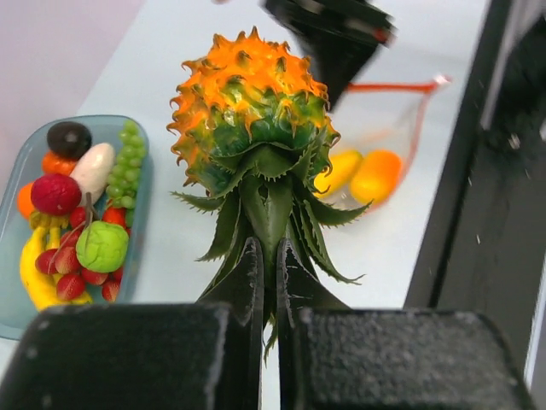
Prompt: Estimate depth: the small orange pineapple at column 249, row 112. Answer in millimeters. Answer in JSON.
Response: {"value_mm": 151}

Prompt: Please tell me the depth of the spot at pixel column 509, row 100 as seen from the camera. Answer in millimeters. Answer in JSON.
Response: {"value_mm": 512}

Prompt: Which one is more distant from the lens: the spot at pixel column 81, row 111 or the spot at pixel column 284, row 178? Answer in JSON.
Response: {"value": "spot at pixel column 81, row 111"}

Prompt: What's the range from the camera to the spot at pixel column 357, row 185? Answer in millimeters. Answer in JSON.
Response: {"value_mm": 445}

